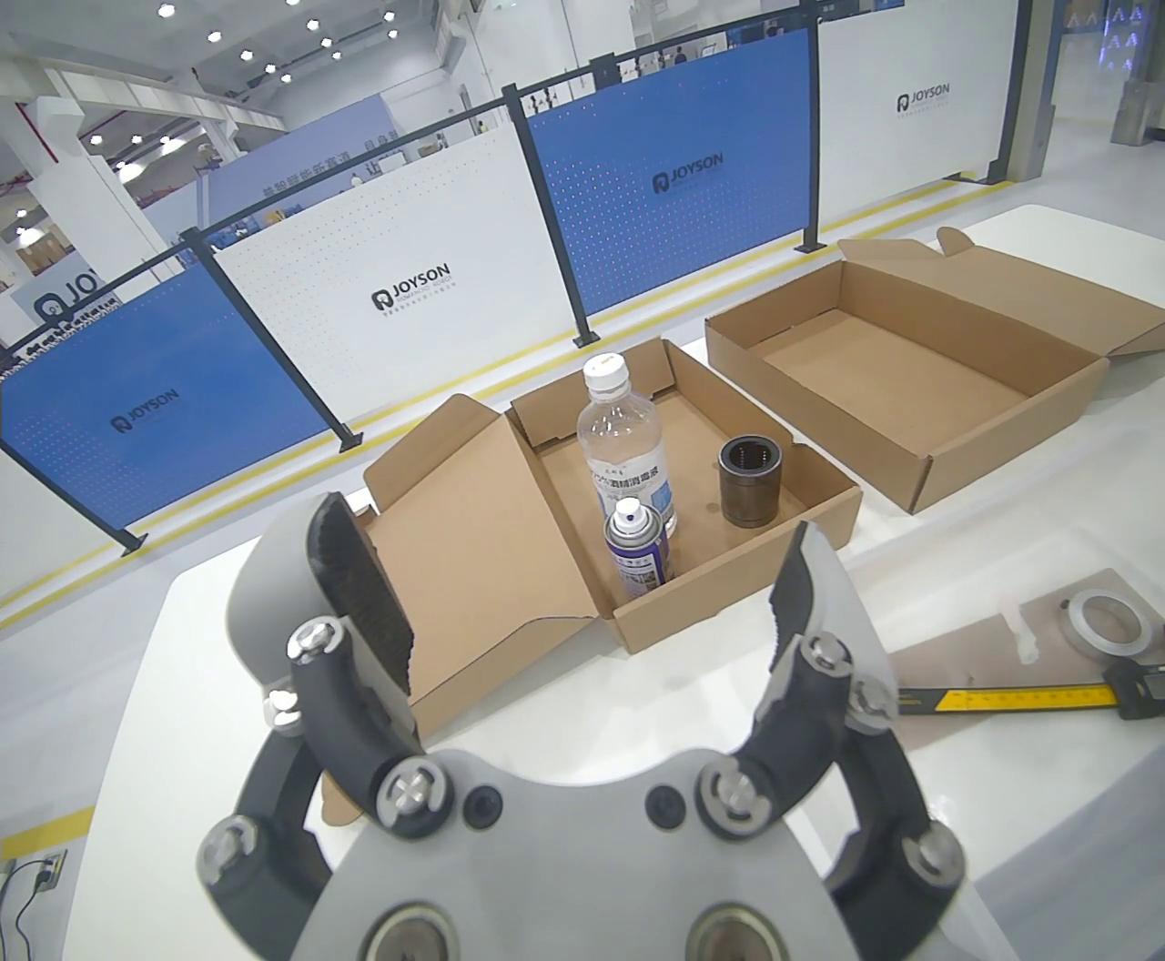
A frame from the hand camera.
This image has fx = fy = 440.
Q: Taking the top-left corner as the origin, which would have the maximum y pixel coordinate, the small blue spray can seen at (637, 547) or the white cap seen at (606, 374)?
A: The small blue spray can.
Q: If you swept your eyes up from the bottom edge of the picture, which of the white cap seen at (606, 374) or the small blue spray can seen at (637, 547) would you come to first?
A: The small blue spray can.
